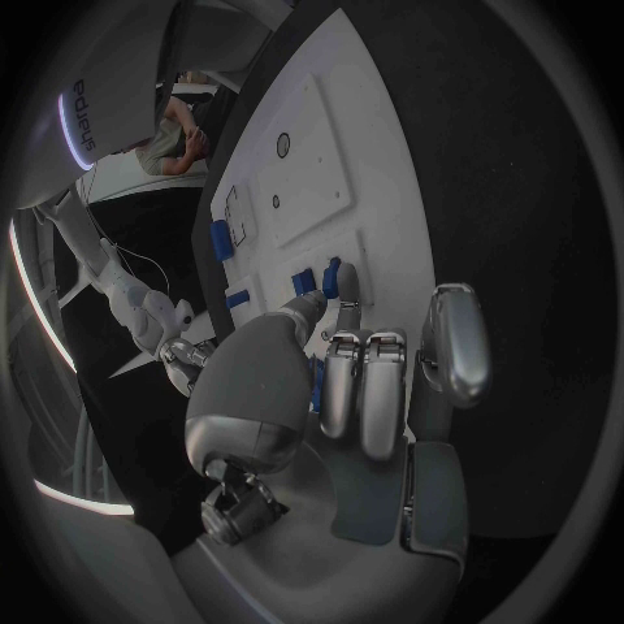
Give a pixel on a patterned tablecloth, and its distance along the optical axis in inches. no patterned tablecloth visible
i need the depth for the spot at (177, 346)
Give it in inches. roughly 10.7 inches
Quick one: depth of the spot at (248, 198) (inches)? roughly 8.4 inches
